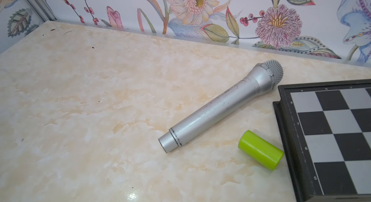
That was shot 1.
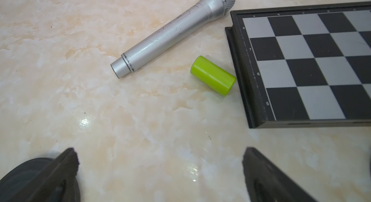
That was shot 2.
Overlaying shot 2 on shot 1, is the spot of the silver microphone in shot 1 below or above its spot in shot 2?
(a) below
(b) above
a
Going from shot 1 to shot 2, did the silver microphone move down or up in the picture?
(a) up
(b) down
a
